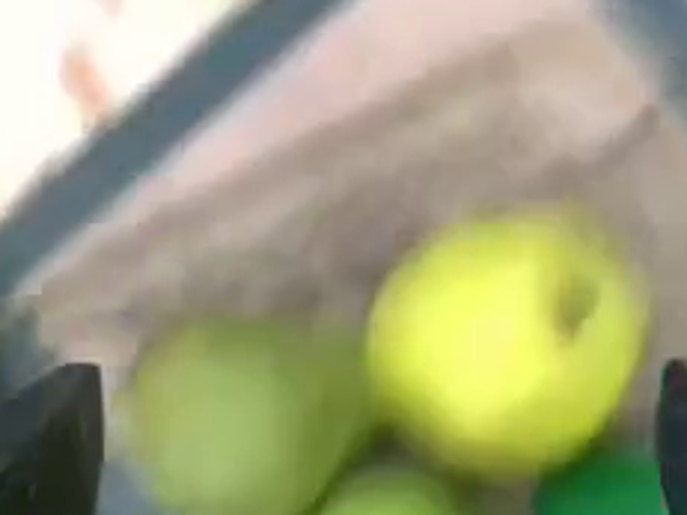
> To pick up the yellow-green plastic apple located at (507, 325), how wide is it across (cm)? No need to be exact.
8 centimetres.
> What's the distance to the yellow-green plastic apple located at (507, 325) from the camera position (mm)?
262 millimetres.
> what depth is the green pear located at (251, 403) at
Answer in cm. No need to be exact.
29 centimetres.
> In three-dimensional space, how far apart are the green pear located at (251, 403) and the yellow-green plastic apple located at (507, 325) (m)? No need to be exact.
0.08 metres.
